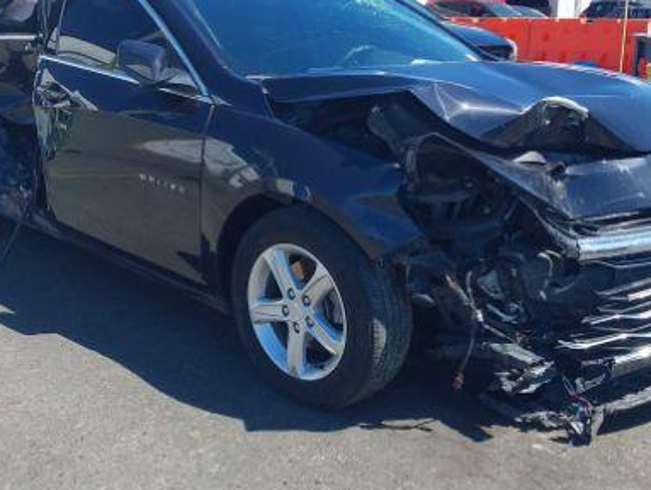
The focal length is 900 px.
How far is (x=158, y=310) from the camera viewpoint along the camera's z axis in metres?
4.64

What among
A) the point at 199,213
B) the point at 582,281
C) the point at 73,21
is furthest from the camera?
the point at 73,21

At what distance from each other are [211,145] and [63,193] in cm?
128

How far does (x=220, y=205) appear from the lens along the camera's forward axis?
367 cm

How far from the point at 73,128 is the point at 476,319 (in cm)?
238

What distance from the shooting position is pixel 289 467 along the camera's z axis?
3.20m

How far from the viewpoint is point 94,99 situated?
4.32 metres

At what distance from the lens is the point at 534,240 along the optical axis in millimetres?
3062

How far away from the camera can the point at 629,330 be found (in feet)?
10.1

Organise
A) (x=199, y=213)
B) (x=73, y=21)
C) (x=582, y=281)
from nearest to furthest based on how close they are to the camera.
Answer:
(x=582, y=281)
(x=199, y=213)
(x=73, y=21)

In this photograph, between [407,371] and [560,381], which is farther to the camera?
[407,371]

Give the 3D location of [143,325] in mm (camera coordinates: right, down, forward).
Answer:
(-887, 392, 4438)

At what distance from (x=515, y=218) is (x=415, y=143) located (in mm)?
432

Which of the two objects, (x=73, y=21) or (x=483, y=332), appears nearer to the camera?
(x=483, y=332)

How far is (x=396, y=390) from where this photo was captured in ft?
12.3

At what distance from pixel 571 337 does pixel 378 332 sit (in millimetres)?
660

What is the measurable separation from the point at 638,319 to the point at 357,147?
114 centimetres

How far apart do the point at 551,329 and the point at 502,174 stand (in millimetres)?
551

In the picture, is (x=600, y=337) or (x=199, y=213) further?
(x=199, y=213)

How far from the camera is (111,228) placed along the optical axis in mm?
4342

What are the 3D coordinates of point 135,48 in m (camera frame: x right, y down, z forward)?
(-0.81, -0.84, 3.83)

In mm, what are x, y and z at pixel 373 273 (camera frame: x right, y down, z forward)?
(168, 98, 3197)

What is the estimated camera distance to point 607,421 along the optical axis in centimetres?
347
